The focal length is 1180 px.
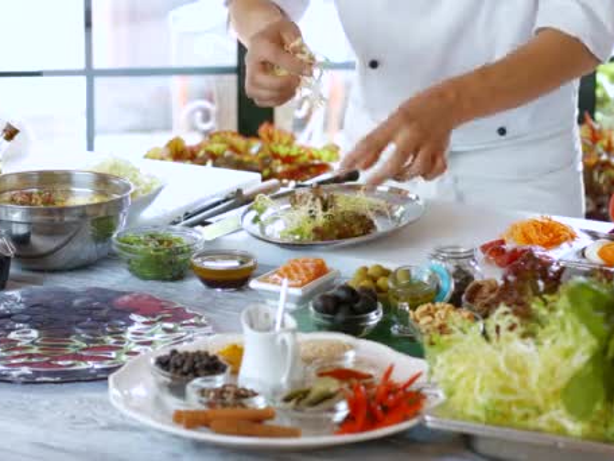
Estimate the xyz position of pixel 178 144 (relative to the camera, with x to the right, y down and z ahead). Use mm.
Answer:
(-407, -271, 3744)

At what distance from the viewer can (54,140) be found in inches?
164

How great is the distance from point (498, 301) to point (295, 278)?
407 millimetres

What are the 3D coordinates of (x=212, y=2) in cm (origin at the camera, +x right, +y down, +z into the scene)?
(-35, -84, 436)

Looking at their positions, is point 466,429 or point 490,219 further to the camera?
point 490,219

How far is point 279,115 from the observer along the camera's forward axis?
4.60 metres

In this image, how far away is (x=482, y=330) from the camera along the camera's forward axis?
164 cm

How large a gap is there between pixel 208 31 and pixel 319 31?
43 centimetres

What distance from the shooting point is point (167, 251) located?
2.07 meters

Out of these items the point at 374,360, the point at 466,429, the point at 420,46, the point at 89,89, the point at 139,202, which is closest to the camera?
the point at 466,429

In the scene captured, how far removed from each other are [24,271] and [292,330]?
84 cm

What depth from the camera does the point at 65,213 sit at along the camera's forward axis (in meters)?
2.07

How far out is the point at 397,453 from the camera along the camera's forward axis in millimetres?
1424

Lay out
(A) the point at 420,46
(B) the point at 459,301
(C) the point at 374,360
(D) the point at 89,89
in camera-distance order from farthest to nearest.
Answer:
(D) the point at 89,89
(A) the point at 420,46
(B) the point at 459,301
(C) the point at 374,360

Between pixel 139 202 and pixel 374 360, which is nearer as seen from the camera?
pixel 374 360

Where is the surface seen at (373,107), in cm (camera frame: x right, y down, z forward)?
(16, -30, 292)

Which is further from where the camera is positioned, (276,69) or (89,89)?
(89,89)

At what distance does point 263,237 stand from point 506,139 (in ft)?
2.72

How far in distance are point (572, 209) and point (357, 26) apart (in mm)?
687

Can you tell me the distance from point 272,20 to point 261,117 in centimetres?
199

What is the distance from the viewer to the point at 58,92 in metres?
4.12

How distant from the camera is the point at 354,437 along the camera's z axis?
1393mm

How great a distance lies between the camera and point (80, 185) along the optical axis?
7.47 feet
